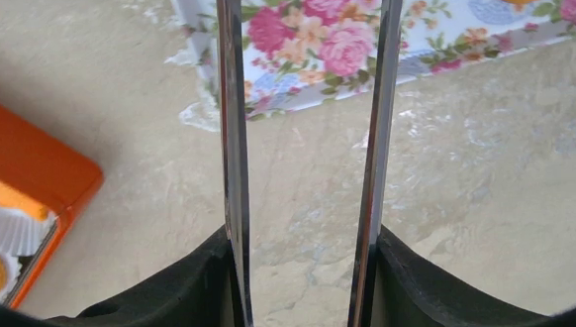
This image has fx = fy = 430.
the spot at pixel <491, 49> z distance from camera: 26.0 centimetres
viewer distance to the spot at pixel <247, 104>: 28.0 centimetres
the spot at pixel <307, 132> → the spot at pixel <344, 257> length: 10.9 centimetres
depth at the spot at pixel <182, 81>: 27.9 centimetres
